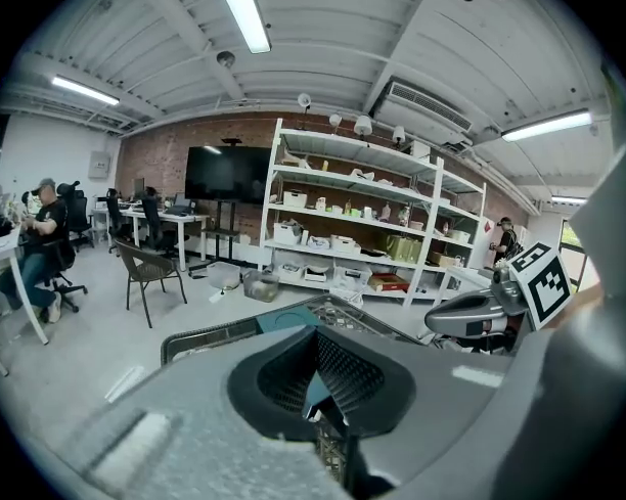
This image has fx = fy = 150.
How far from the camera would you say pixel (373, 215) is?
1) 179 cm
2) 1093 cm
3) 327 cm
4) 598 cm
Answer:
1)
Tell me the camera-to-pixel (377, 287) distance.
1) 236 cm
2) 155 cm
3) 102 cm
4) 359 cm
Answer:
2)
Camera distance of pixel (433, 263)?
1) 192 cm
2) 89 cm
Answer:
1)
